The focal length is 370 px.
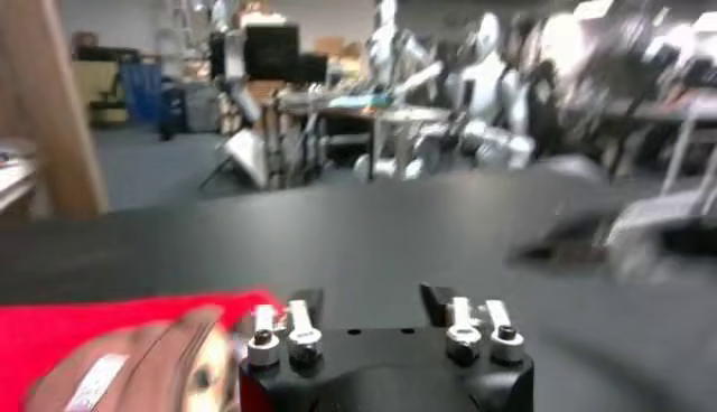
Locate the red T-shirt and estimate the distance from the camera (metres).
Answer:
(102, 324), 0.296 metres

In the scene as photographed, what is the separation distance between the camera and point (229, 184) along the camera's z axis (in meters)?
3.28

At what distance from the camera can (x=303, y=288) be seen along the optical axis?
14.90 inches

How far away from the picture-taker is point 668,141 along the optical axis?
9.092 feet

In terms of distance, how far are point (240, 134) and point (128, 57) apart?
4281mm

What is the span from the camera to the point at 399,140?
186.6cm

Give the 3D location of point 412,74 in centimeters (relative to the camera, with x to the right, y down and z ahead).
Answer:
(41.9, -102.8, 285.0)

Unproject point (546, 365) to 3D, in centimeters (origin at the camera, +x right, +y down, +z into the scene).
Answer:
(14.6, 12.3, 28.5)

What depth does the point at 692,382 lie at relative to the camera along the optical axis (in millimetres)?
273

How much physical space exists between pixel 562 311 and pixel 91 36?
7.59m

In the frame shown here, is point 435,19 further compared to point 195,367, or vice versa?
point 435,19

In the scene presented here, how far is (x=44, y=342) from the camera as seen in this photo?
27.5cm

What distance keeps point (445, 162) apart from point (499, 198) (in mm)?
3292

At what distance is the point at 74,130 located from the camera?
0.85 metres

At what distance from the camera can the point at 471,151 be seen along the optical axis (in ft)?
6.78

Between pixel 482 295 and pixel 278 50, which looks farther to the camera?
pixel 278 50

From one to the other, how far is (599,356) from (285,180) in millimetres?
2269

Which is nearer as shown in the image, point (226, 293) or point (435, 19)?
point (226, 293)
